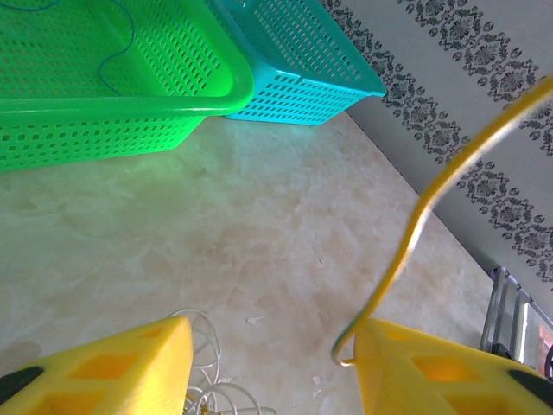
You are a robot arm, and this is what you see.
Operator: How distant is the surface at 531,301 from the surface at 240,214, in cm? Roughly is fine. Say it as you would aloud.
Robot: fifty-nine centimetres
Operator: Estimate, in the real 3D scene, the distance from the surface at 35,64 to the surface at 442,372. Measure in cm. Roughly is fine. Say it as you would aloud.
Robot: thirty-seven centimetres
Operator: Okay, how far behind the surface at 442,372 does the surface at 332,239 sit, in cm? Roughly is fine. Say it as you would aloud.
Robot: thirty-two centimetres
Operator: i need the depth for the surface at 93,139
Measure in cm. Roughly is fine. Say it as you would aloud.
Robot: twenty-four centimetres
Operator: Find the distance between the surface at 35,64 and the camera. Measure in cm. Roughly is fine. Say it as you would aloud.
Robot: thirty centimetres
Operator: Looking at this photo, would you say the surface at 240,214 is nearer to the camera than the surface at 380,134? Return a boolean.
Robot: true
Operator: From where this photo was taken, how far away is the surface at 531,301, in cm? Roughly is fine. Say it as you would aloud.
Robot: sixty centimetres
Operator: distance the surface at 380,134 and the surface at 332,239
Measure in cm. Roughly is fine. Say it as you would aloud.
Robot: thirty-seven centimetres
